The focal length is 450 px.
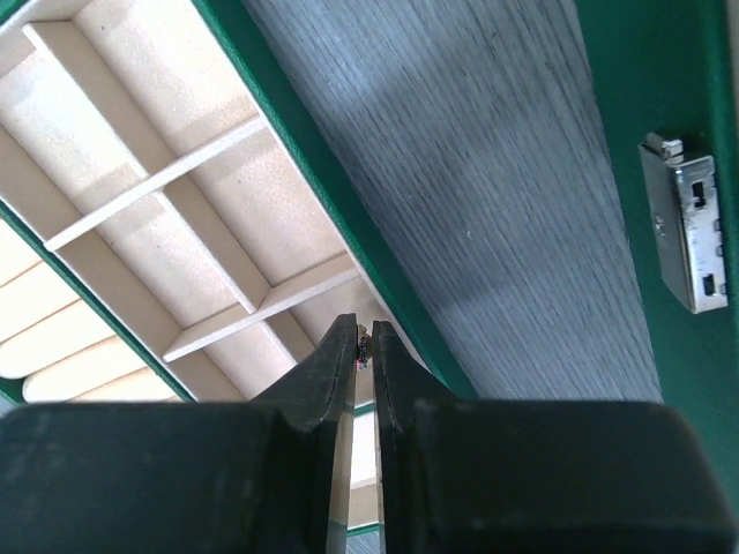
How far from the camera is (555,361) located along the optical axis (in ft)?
0.548

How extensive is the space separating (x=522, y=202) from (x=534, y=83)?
34 millimetres

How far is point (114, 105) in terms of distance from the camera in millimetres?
121

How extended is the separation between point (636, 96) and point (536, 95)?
32 millimetres

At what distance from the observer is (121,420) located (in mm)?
34

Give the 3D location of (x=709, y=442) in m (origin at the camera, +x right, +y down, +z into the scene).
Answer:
(0.101, 0.050, 0.134)

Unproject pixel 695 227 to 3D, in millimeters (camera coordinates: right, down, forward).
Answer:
(58, -9, 79)

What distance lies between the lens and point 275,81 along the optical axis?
11.4 cm

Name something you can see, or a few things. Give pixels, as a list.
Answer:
- tiny stud (363, 344)

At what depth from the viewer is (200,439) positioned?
0.033m

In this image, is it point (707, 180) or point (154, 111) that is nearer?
point (707, 180)

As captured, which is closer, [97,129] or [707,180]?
[707,180]

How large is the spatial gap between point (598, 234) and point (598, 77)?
0.048 m

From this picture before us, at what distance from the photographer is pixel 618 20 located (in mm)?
89

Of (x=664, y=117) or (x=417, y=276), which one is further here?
(x=417, y=276)

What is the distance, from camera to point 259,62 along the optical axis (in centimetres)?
10.9

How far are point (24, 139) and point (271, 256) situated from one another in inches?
3.21

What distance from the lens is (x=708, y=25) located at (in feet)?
0.207
